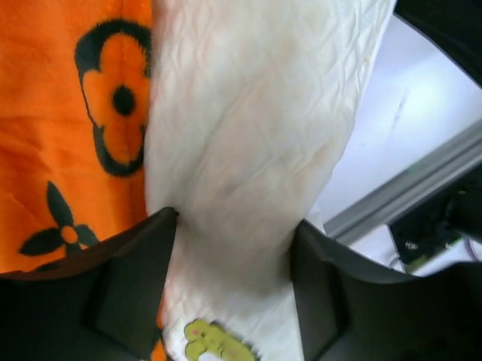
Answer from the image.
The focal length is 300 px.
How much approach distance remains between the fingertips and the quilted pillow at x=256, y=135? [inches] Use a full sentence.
In the pointing direction, the distance still to close between the jaws and the quilted pillow at x=256, y=135 is 0.9 inches.
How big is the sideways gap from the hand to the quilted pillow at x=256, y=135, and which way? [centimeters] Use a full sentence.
With respect to the gripper tips, the lateral displacement of the quilted pillow at x=256, y=135 is 1.4 centimeters right.
